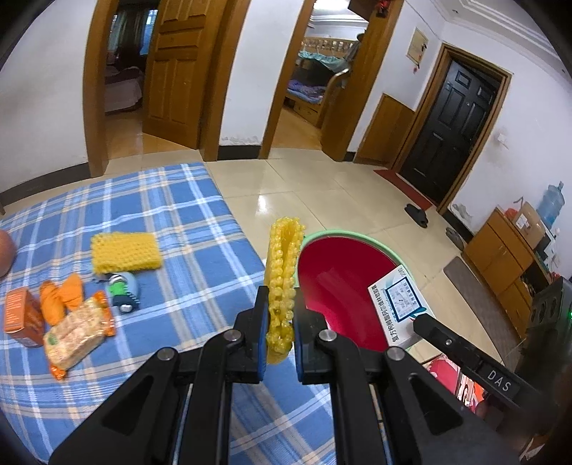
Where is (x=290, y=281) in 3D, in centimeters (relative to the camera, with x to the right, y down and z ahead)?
(0.4, 2.2, 10.6)

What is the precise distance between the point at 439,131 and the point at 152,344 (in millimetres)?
3196

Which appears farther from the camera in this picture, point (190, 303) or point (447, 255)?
point (447, 255)

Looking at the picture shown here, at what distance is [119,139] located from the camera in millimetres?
1544

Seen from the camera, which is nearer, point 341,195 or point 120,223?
point 120,223

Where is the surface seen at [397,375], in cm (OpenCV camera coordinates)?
(3.6, 4.4, 5.3)

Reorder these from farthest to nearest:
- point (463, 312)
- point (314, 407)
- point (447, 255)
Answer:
point (447, 255), point (463, 312), point (314, 407)

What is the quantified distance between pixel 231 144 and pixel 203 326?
1576 mm

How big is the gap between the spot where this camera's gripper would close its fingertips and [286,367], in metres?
0.10

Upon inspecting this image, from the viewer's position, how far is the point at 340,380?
5.4 centimetres

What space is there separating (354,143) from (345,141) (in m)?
0.15

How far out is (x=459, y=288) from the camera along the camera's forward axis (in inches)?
48.32

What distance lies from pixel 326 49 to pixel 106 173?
3.92 meters

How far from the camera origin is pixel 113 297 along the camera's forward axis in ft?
0.52

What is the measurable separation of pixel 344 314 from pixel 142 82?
11.820 feet

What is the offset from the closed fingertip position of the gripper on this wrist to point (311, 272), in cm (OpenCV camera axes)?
(5.6, 3.7, 30.3)

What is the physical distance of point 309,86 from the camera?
145.94 inches

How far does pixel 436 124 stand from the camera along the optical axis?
204.3cm

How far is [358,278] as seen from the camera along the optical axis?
0.43 m

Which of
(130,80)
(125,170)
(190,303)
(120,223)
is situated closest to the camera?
(190,303)

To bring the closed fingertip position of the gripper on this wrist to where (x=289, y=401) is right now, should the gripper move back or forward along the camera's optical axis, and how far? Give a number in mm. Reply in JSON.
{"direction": "forward", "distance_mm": 29}

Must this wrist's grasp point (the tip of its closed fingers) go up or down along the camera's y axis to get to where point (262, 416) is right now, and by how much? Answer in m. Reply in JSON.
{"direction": "down", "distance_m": 0.121}

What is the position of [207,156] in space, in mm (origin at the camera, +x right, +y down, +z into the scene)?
(-571, -603, 1498)

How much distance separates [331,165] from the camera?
6.770ft

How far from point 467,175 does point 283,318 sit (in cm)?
267.2

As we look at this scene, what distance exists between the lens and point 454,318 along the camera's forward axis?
40.04 inches

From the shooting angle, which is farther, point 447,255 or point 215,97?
point 447,255
